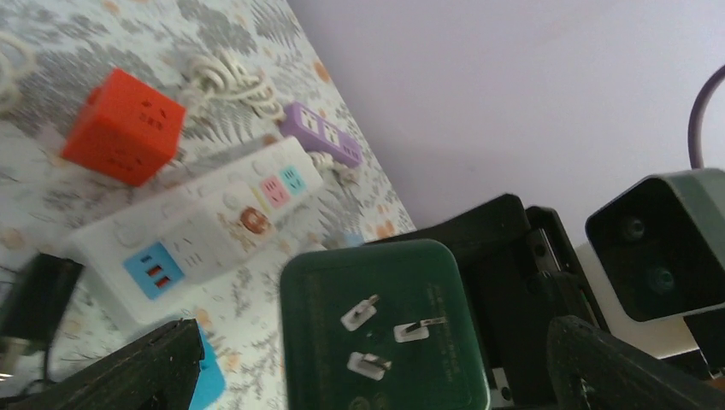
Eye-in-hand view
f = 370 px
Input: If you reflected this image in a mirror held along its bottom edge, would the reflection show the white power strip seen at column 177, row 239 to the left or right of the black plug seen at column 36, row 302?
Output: Right
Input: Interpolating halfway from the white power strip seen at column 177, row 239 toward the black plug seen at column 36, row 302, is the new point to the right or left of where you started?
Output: Left
